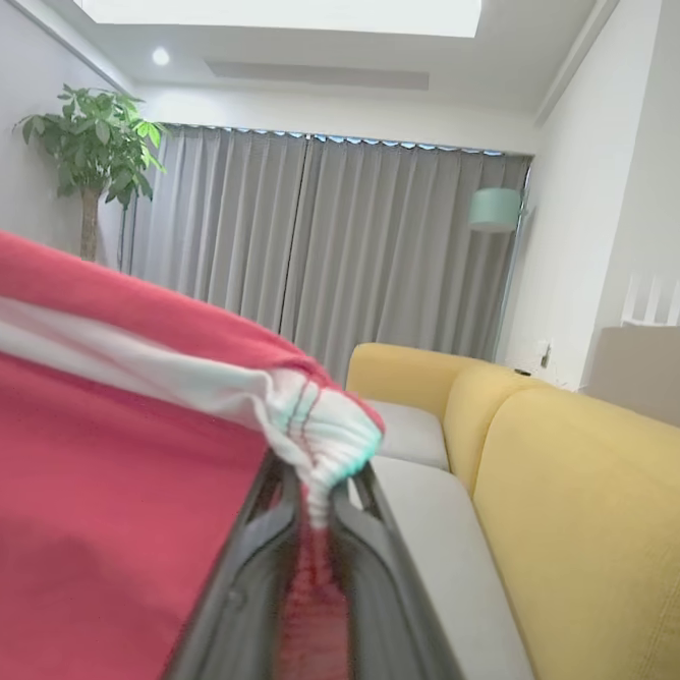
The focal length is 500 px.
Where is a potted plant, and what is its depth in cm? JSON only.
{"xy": [96, 144], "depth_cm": 304.1}
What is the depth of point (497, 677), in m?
0.671
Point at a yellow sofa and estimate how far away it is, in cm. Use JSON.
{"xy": [676, 541], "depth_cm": 53.3}
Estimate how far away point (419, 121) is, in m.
3.442
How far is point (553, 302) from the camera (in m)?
2.262
